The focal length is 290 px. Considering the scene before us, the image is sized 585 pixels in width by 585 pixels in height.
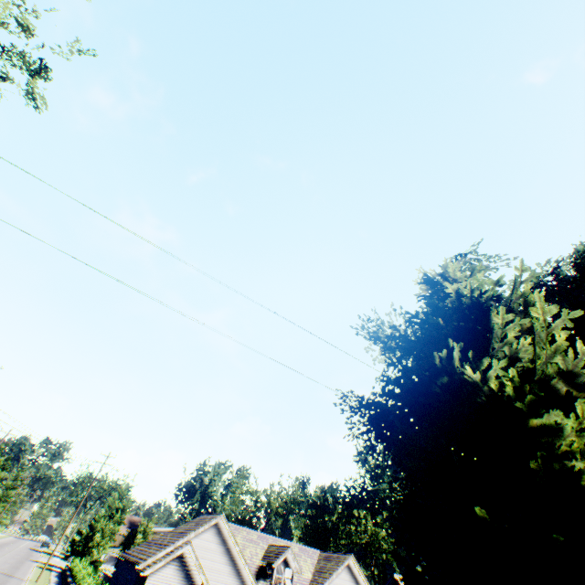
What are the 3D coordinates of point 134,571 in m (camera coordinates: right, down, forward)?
(-12.25, 21.69, 22.72)

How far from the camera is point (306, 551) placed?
1291 inches

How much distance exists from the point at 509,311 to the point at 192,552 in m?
28.8

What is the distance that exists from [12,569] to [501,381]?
5375cm

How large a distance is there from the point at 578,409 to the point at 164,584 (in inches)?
1170

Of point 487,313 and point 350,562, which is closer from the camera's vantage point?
point 487,313

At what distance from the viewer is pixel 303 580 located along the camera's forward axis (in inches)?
1125

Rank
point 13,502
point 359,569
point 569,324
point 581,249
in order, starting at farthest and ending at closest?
point 13,502, point 359,569, point 581,249, point 569,324

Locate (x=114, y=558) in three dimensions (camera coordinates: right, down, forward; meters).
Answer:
(-43.88, 65.53, 72.19)

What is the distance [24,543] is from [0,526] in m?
9.43

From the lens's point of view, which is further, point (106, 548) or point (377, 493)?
point (377, 493)

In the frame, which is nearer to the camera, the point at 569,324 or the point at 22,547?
the point at 569,324

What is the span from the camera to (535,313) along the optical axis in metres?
4.62

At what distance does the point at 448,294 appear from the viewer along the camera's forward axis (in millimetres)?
6523

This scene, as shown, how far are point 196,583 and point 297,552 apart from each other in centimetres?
1370

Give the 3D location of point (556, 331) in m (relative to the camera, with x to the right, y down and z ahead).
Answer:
(4.05, 0.60, 4.50)

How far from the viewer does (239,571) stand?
988 inches

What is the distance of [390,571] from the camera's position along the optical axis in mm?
7023

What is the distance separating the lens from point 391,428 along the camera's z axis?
8.76 metres

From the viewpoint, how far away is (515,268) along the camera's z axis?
19.5ft

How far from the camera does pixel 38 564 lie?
41156 millimetres

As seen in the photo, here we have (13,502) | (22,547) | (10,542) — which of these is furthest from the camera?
(13,502)

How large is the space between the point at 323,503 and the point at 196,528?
2696 inches
